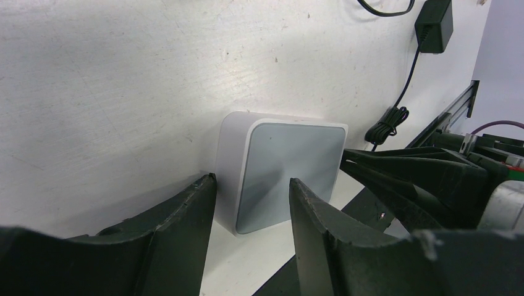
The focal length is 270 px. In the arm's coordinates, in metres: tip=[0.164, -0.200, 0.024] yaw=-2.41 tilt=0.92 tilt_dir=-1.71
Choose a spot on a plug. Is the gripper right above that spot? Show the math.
Plug: at (434, 24)
Going straight down, the gripper lands at: (251, 181)
Gap right in the picture ≈ 0.254 m
Gap up in the picture ≈ 0.097 m
Picture right, in the arm's axes = (cos(yaw), sin(yaw)) = (cos(-2.41), sin(-2.41)) = (-0.744, -0.668)
Picture up, in the arm's axes = (-sin(yaw), cos(yaw)) = (0.668, -0.744)
Move = gap right * picture right + gap up * picture up = 0.254 * (-0.744, -0.668) + 0.097 * (0.668, -0.744) = (-0.124, -0.242) m
New position = tip + move = (0.164, -0.200) + (-0.124, -0.242) = (0.040, -0.442) m
Length of the move = sqrt((-0.124)^2 + (-0.242)^2) = 0.272 m
Lined up (within 0.02 m)? 0.272 >= 0.02, so no
